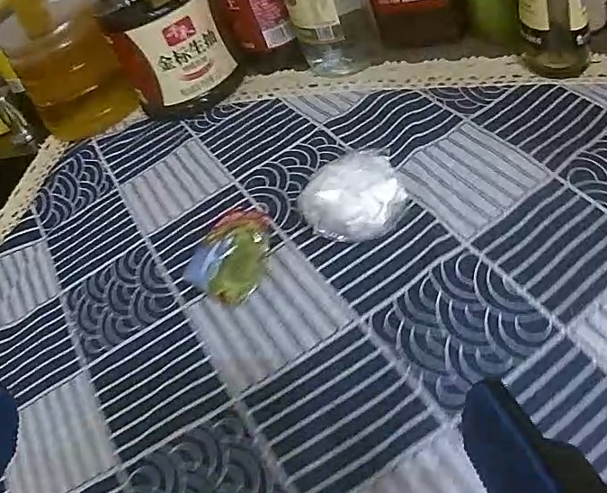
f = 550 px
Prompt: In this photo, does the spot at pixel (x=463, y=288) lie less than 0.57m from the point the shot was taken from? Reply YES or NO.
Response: YES

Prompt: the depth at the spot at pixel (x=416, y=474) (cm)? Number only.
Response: 22

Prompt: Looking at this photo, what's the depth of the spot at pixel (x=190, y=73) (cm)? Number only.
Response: 43

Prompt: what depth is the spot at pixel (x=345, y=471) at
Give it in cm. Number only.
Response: 23

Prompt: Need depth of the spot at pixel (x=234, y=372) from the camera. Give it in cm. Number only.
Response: 28

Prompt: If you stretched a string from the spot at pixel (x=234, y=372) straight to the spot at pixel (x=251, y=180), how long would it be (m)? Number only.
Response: 0.15

